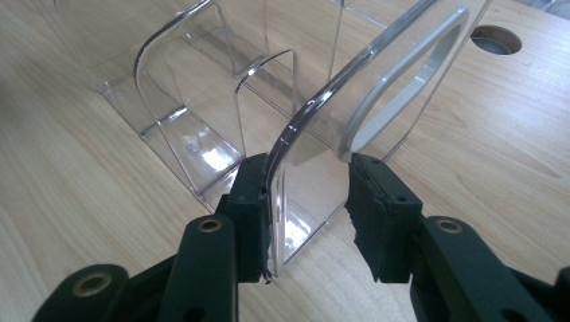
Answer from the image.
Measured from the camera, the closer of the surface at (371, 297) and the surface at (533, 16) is the surface at (371, 297).
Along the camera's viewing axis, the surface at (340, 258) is 7.4 in out.
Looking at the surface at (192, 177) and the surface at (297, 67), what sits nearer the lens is the surface at (192, 177).
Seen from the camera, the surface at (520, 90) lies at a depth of 10.5 in.
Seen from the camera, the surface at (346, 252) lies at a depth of 7.5 in.
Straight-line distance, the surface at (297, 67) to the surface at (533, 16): 10.9 in.
